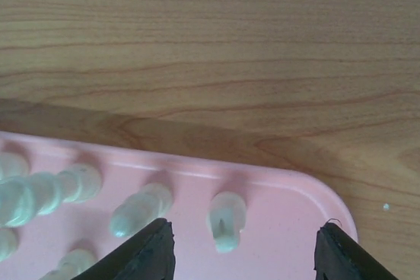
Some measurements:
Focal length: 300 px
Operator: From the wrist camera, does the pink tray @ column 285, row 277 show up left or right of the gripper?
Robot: Right.
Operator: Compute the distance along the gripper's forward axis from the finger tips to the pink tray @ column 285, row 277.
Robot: 3 centimetres.
